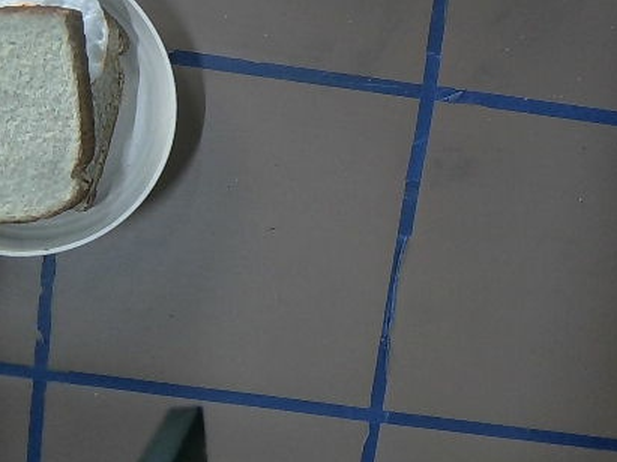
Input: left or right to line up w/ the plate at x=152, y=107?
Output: Pretty sure it's left.
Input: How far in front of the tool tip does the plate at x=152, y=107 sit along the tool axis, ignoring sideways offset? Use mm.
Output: About 316 mm.
